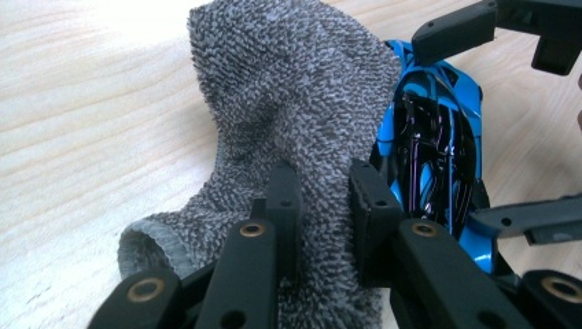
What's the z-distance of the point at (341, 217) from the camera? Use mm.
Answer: 82 mm
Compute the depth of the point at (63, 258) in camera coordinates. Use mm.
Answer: 107 mm
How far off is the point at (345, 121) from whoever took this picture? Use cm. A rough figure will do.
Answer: 9 cm
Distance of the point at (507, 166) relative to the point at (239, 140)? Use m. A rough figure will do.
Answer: 0.18 m
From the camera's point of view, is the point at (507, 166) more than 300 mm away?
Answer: no
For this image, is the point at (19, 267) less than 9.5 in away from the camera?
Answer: yes
